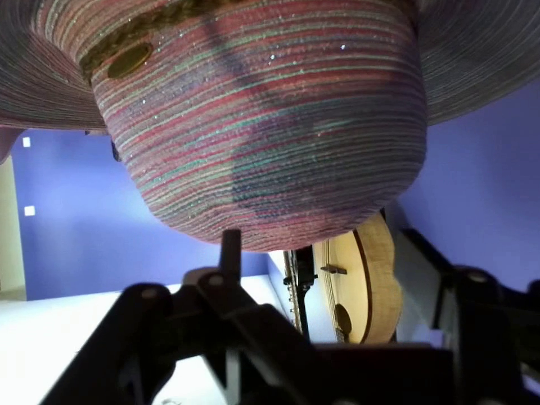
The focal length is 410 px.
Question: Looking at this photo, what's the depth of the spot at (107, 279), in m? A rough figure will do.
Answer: 4.70 m

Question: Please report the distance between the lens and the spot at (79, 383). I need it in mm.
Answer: 81 mm

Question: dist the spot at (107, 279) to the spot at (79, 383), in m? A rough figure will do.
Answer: 5.05 m

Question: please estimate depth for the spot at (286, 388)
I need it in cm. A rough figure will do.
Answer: 8 cm

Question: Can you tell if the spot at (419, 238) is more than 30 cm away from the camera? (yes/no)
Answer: no

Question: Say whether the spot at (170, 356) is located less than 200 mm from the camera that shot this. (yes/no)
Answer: yes

